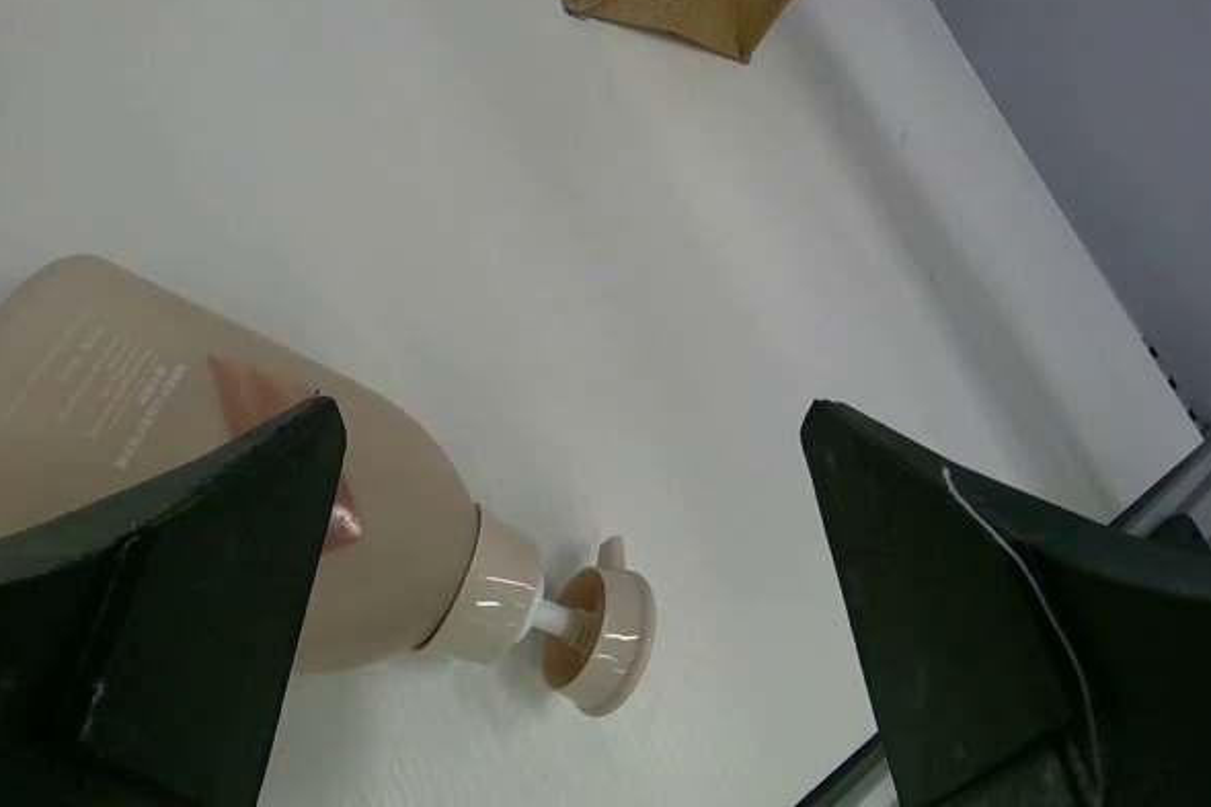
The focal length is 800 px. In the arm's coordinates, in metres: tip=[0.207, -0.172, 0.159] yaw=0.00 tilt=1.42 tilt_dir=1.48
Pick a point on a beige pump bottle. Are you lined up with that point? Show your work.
Beige pump bottle: at (99, 380)
Spot straight below the gripper: (412, 541)
Gap right in the picture ≈ -0.085 m
Gap up in the picture ≈ 0.027 m
Picture right, in the arm's axes = (cos(yaw), sin(yaw)) = (cos(0.00), sin(0.00)) = (1.000, 0.000)
Picture up, in the arm's axes = (-sin(yaw), cos(yaw)) = (0.000, 1.000)
Move = gap right × picture right + gap up × picture up = -0.085 × (1.000, 0.000) + 0.027 × (0.000, 1.000) = (-0.085, 0.027) m
Goal = tip + move = (0.207, -0.172) + (-0.085, 0.027) = (0.122, -0.145) m
Length of the move = √((-0.085)² + 0.027²) = 0.089 m
Lined up (within 0.02 m)? 0.089 ≥ 0.02, so no
